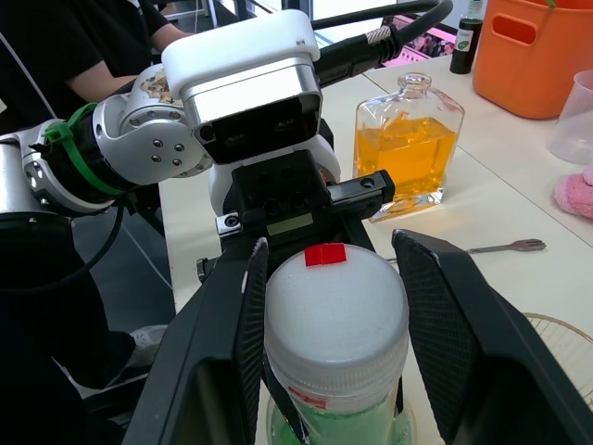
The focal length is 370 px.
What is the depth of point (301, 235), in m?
0.14
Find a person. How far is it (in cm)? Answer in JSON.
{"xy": [93, 45], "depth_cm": 79.9}
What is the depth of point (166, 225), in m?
0.40
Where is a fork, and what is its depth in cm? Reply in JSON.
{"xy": [506, 247], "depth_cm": 35.4}
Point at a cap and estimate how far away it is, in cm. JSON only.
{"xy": [335, 300], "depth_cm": 8.9}
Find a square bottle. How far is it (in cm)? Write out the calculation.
Position in the image: (408, 153)
Endpoints: (405, 214), (411, 73)
Apparent span = √((411 - 405)² + (214 - 73)²) = 141 px
Actual span ≈ 14.3 cm
Distance = focal length · actual span / apparent span = 370 · 14.3 / 141 = 37.5 cm
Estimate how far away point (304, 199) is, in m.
0.13
